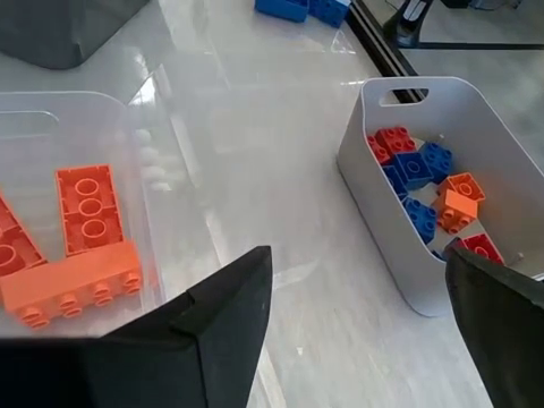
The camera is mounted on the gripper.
Q1. Would the orange block at (48, 292) lead if the blue block at (408, 162) and the orange block at (48, 292) got reeled in toward the camera together?
A1. Yes

Q2. Which of the blue block at (408, 162) or the orange block at (48, 292) could be slid left, as the camera sees it, without getting any closer to the other?
A2. The orange block

Q3. For someone opposite the camera, to bring the blue block at (408, 162) closer to the orange block at (48, 292), should I say move it to your right or left?
A3. Right

Q4. If the robot shifts sideways to the camera's left, does it go away from or toward the white bin at (537, 231)?
A4. Away from

Q5. In a camera coordinate system whose z axis points into the scene, would the orange block at (48, 292) sit at a lower z than the blue block at (408, 162)?
A5. Yes

